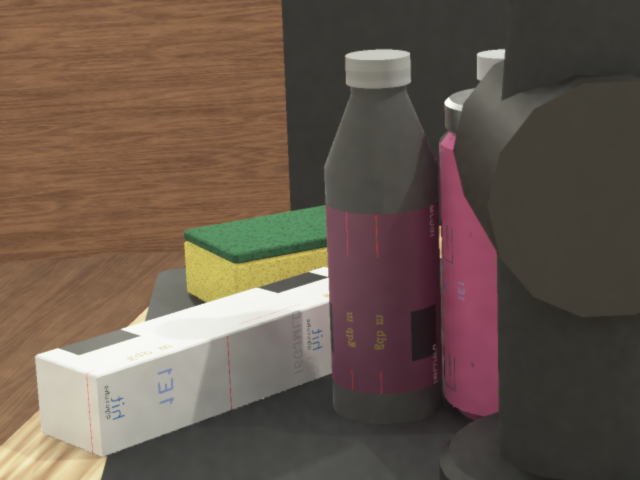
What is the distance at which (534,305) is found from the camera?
66.9 cm

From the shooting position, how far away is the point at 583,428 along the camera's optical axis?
672mm

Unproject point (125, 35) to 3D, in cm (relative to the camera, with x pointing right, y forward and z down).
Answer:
(-46.3, 423.9, -48.7)

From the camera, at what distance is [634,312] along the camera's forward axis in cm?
64.6

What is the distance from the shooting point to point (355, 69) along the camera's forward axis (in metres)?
0.814

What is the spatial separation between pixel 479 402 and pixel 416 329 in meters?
0.045

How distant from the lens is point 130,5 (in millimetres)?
4222

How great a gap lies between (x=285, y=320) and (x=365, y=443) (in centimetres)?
9.1

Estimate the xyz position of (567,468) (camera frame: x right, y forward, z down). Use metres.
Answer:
(0.094, 0.679, 0.087)

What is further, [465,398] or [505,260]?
[465,398]

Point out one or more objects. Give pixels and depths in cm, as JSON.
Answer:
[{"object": "bottle", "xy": [383, 249], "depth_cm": 81.9}]

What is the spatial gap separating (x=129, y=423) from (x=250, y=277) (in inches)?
7.80

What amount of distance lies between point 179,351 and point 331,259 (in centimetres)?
8.3

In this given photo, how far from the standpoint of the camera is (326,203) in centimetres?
83.6

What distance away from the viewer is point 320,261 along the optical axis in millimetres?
1023

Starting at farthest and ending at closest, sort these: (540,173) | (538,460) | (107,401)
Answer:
(107,401) > (538,460) > (540,173)

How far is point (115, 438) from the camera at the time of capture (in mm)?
817

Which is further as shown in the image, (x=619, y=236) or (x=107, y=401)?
(x=107, y=401)
